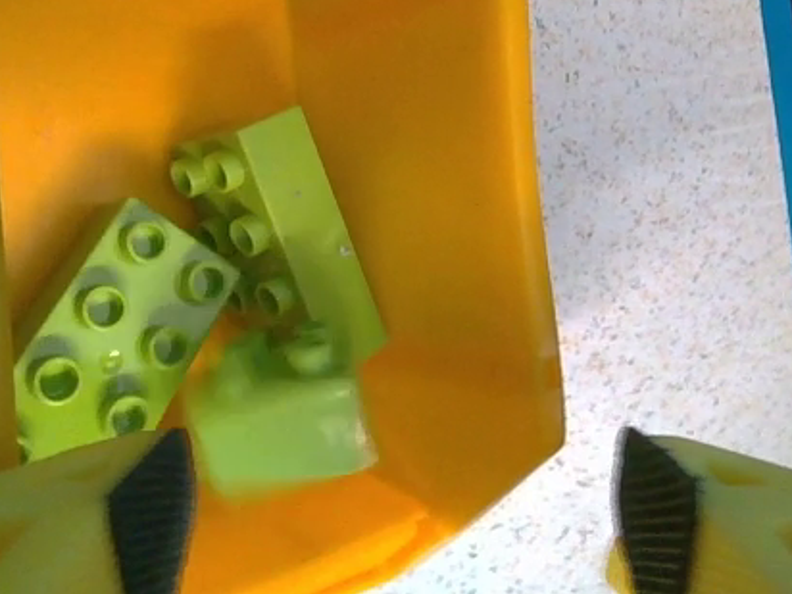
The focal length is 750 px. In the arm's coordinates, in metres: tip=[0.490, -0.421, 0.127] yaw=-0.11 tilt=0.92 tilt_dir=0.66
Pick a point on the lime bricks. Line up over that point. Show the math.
Lime bricks: at (122, 337)
Where the gripper would land: (132, 397)
Gap right in the image ≈ -0.002 m
Gap up in the image ≈ 0.012 m
Image right, in the arm's axes = (cos(yaw), sin(yaw)) = (cos(-0.11), sin(-0.11)) = (0.994, -0.110)
Image up, in the arm's axes = (-sin(yaw), cos(yaw)) = (0.110, 0.994)
Move = gap right · image right + gap up · image up = -0.002 · (0.994, -0.110) + 0.012 · (0.110, 0.994) = (-0.001, 0.012) m
New position = tip + move = (0.490, -0.421) + (-0.001, 0.012) = (0.489, -0.409) m
Length of the move = √((-0.001)² + 0.012²) = 0.012 m
Lined up before the move (within 0.02 m)? 0.012 < 0.02, so yes
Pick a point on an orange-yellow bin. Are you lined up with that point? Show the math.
Orange-yellow bin: at (414, 102)
Where the gripper would land: (132, 397)
Gap right in the image ≈ 0.060 m
Gap up in the image ≈ 0.068 m
Image right, in the arm's axes = (cos(yaw), sin(yaw)) = (cos(-0.11), sin(-0.11)) = (0.994, -0.110)
Image up, in the arm's axes = (-sin(yaw), cos(yaw)) = (0.110, 0.994)
Move = gap right · image right + gap up · image up = 0.060 · (0.994, -0.110) + 0.068 · (0.110, 0.994) = (0.067, 0.061) m
New position = tip + move = (0.490, -0.421) + (0.067, 0.061) = (0.557, -0.360) m
Length of the move = √(0.067² + 0.061²) = 0.091 m
Lined up (within 0.02 m)? 0.091 ≥ 0.02, so no
